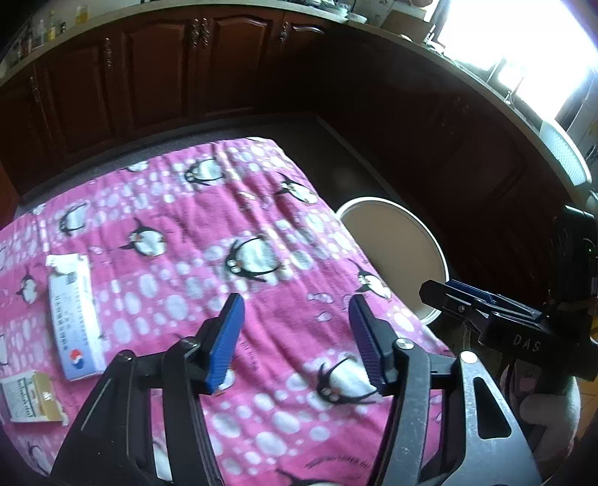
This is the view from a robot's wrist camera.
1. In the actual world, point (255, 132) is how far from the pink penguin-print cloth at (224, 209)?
Around 1.163m, point to point.
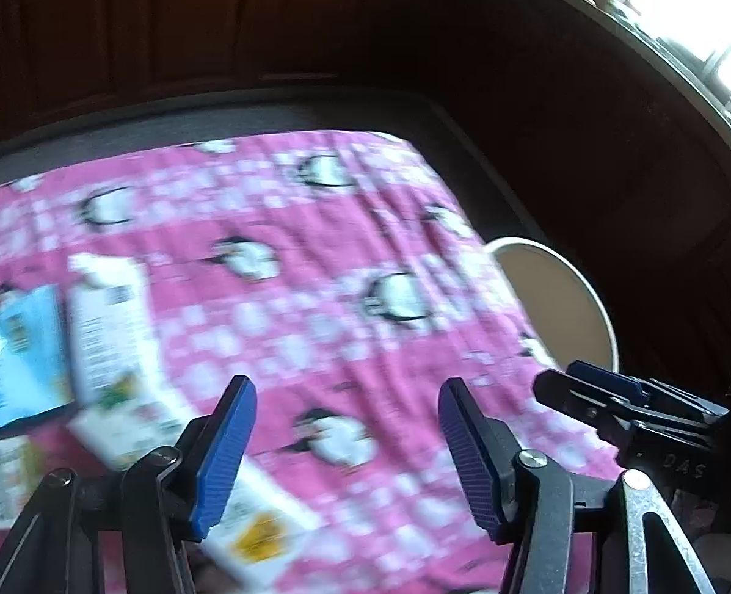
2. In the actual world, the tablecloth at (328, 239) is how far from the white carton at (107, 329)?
Around 0.173m, point to point.
